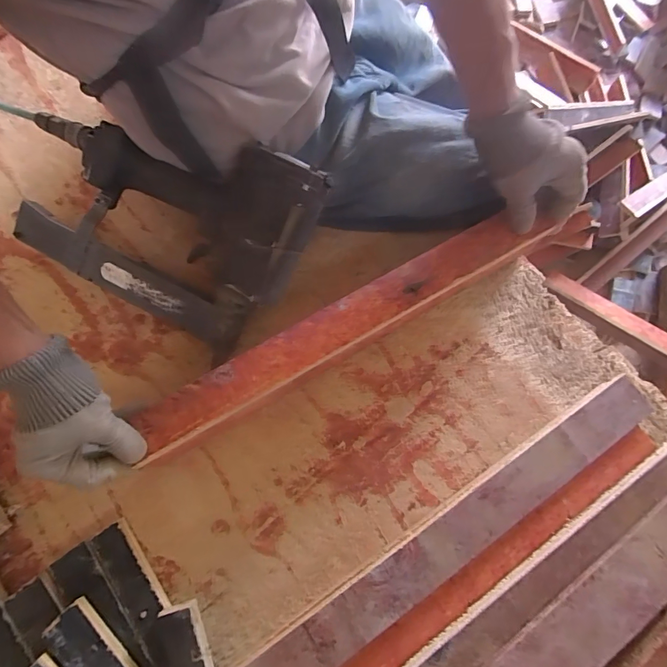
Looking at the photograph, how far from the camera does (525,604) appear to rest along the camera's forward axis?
0.372 m

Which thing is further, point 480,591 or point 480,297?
point 480,297

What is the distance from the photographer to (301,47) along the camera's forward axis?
37.4cm

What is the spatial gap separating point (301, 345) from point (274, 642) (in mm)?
278

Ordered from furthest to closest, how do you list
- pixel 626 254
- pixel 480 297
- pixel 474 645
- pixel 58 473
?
pixel 626 254 > pixel 480 297 > pixel 474 645 > pixel 58 473

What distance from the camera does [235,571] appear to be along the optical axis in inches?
15.58

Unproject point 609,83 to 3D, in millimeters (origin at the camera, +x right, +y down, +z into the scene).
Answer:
(884, -800, 1236)

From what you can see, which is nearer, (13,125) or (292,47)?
(292,47)

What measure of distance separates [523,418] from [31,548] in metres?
0.549

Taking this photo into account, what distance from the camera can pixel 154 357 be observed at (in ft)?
1.496

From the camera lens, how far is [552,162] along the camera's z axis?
1.196ft

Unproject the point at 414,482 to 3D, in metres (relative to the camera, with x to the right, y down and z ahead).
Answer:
(0.088, 0.163, 0.421)

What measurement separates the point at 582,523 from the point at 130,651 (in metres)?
0.456

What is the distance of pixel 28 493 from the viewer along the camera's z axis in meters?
0.419

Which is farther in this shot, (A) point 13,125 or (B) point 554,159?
(A) point 13,125

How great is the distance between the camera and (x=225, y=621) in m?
0.386

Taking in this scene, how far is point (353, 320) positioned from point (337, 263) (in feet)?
0.372

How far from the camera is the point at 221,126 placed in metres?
0.366

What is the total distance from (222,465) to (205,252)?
232 mm

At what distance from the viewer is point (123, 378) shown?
45.0 cm

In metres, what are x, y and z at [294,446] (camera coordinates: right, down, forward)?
(-0.043, 0.126, 0.431)

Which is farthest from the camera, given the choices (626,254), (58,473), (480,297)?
(626,254)

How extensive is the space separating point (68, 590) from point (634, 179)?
1523 millimetres
